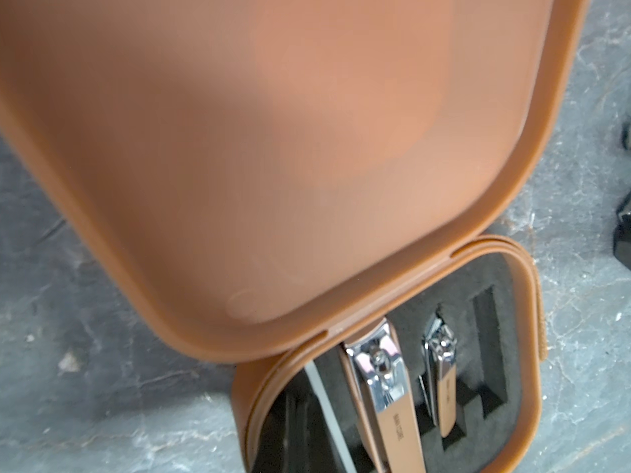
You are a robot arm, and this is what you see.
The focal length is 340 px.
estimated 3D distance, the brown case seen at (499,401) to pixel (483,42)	13.2 cm
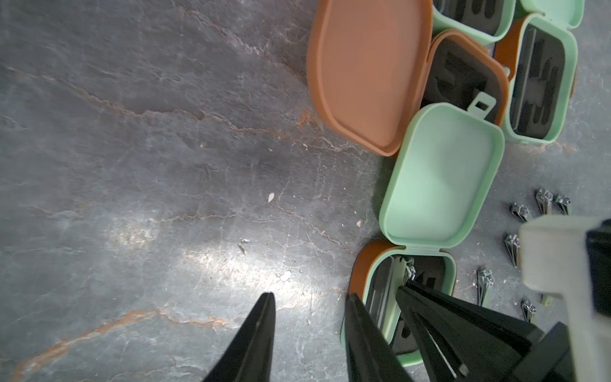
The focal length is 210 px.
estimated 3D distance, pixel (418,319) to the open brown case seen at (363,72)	18.0 cm
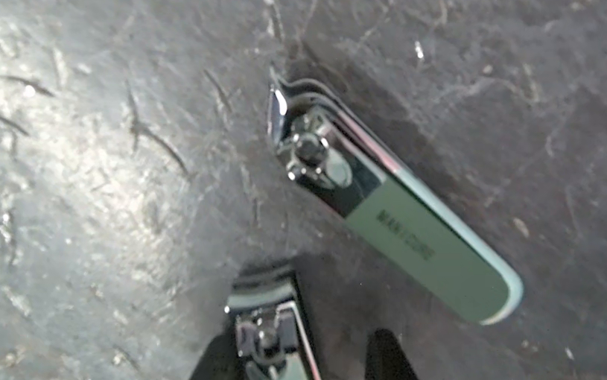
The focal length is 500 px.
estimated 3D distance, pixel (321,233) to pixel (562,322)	5.0 cm
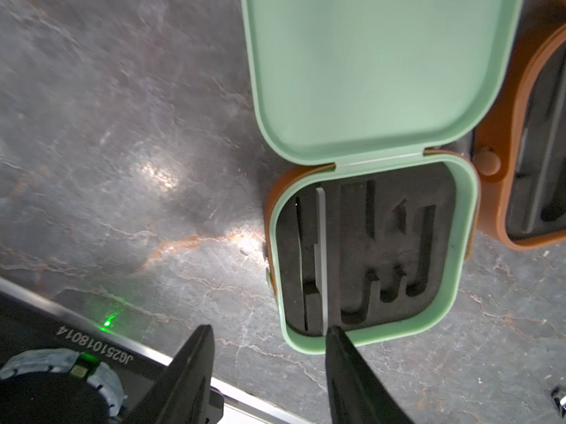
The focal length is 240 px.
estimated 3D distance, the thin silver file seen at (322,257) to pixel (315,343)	5.5 cm
